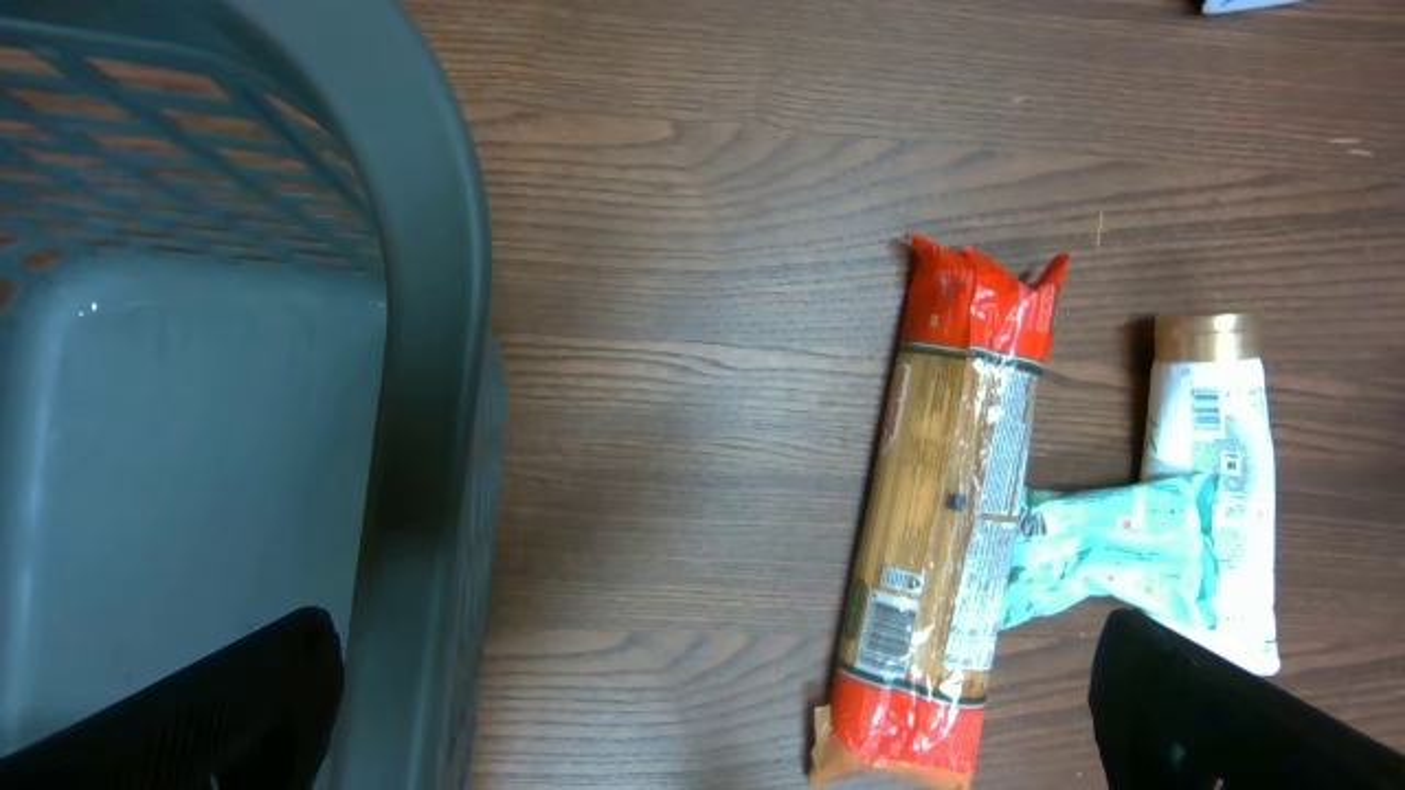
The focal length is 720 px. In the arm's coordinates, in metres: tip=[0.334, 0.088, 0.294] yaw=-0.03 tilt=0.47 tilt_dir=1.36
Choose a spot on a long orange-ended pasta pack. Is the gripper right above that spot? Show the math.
Long orange-ended pasta pack: at (901, 720)
Where the gripper would land: (651, 460)
Gap right in the picture ≈ 0.133 m
Gap up in the picture ≈ -0.135 m
Picture right, in the arm's axes = (cos(yaw), sin(yaw)) = (cos(-0.03), sin(-0.03)) = (1.000, -0.030)
Picture up, in the arm's axes = (-sin(yaw), cos(yaw)) = (0.030, 1.000)
Move = gap right × picture right + gap up × picture up = 0.133 × (1.000, -0.030) + (-0.135) × (0.030, 1.000) = (0.129, -0.139) m
New position = tip + move = (0.334, 0.088) + (0.129, -0.139) = (0.463, -0.051) m
Length of the move = √(0.129² + (-0.139)²) = 0.190 m
Lined up (within 0.02 m)? 0.190 ≥ 0.02, so no
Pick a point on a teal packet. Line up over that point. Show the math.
Teal packet: at (1114, 540)
Where the gripper would land: (651, 460)
Gap right in the picture ≈ 0.252 m
Gap up in the picture ≈ -0.040 m
Picture right, in the arm's axes = (cos(yaw), sin(yaw)) = (cos(-0.03), sin(-0.03)) = (1.000, -0.030)
Picture up, in the arm's axes = (-sin(yaw), cos(yaw)) = (0.030, 1.000)
Move = gap right × picture right + gap up × picture up = 0.252 × (1.000, -0.030) + (-0.040) × (0.030, 1.000) = (0.251, -0.048) m
New position = tip + move = (0.334, 0.088) + (0.251, -0.048) = (0.585, 0.040) m
Length of the move = √(0.251² + (-0.048)²) = 0.256 m
Already lined up (within 0.02 m)? 0.256 ≥ 0.02, so no
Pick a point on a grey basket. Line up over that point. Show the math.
Grey basket: at (246, 339)
Where the gripper would land: (651, 460)
Gap right in the picture ≈ -0.208 m
Gap up in the picture ≈ 0.062 m
Picture right, in the arm's axes = (cos(yaw), sin(yaw)) = (cos(-0.03), sin(-0.03)) = (1.000, -0.030)
Picture up, in the arm's axes = (-sin(yaw), cos(yaw)) = (0.030, 1.000)
Move = gap right × picture right + gap up × picture up = -0.208 × (1.000, -0.030) + 0.062 × (0.030, 1.000) = (-0.206, 0.068) m
New position = tip + move = (0.334, 0.088) + (-0.206, 0.068) = (0.128, 0.156) m
Length of the move = √((-0.206)² + 0.068²) = 0.217 m
Already lined up (within 0.02 m)? 0.217 ≥ 0.02, so no
